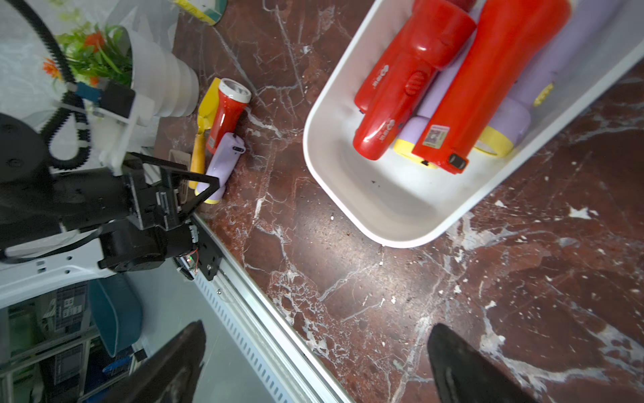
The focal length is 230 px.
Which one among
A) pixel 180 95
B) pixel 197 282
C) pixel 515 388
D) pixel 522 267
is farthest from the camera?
pixel 197 282

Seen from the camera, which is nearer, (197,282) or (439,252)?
(439,252)

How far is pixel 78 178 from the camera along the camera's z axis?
22.2cm

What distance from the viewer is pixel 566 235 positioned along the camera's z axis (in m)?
0.186

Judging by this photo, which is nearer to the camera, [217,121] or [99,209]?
[99,209]

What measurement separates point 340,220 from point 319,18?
250 mm

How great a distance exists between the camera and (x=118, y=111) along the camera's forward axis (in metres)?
0.238

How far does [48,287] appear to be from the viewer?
31.6 centimetres

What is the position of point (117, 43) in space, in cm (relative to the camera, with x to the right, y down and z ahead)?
(-30.8, -23.2, 35.4)

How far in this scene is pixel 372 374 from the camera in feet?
0.941

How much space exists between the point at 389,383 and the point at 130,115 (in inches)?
16.33

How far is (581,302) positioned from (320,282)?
0.825ft

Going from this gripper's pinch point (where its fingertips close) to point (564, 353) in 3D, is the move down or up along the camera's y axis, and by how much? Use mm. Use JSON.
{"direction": "down", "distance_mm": 68}

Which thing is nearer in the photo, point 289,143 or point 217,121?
point 289,143

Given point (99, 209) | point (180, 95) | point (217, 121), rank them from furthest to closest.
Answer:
point (180, 95) > point (217, 121) > point (99, 209)

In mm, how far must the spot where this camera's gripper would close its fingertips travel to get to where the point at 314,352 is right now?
286

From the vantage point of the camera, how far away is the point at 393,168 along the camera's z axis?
0.256 meters

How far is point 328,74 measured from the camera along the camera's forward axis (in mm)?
296

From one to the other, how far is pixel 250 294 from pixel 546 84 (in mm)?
438

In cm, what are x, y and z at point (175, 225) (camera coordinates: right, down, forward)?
(-16.3, 2.5, 26.8)

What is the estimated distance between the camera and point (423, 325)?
0.250 metres

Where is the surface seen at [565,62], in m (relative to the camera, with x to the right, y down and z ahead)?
(0.175, -0.091, 0.158)

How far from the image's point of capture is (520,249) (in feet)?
0.663

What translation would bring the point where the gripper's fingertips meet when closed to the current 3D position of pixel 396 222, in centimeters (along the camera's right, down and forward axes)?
(8.8, -3.1, 14.9)

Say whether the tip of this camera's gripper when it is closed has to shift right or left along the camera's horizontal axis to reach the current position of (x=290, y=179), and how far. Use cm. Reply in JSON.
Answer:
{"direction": "left", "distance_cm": 3.7}

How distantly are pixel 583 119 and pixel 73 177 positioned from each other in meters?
0.447

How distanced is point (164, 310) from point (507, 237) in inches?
28.64
